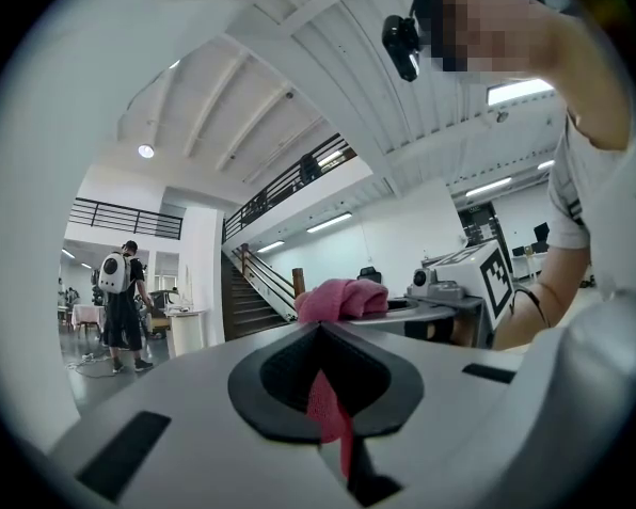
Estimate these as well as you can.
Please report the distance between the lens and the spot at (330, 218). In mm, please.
I'd say 3809 millimeters.
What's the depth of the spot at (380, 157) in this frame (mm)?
The depth is 2000 millimeters.
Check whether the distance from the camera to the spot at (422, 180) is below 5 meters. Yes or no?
yes
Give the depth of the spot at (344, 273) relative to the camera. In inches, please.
Roughly 143.7 inches.
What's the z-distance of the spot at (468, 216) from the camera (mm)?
The camera is 3361 millimeters from the spot at (468, 216).
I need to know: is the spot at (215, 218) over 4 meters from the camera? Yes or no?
no
